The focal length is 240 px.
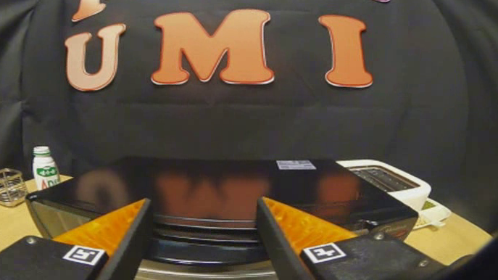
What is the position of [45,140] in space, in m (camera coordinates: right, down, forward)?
(-0.855, 0.026, 0.741)

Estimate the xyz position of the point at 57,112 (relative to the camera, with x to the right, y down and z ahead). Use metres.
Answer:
(-0.779, -0.119, 0.737)

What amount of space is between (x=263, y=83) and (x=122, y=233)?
27.81 inches

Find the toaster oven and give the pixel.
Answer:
[214,193]

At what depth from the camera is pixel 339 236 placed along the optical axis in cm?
10.5

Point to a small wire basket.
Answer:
(7, 186)

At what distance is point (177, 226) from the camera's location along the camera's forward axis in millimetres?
145

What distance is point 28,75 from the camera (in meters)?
0.675

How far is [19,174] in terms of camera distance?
0.357m

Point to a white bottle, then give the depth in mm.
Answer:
(44, 168), 345 mm

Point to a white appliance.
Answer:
[391,179]

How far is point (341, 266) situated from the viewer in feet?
0.238

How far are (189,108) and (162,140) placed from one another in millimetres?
156

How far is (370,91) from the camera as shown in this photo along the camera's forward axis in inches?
29.50

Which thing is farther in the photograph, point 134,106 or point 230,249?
point 134,106

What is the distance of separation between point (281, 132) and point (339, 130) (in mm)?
205

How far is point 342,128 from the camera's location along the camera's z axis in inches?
30.49

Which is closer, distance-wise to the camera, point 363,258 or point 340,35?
point 363,258

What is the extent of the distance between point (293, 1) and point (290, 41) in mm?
181

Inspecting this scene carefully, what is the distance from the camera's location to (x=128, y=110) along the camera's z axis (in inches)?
29.98

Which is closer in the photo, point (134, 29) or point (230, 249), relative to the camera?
point (230, 249)
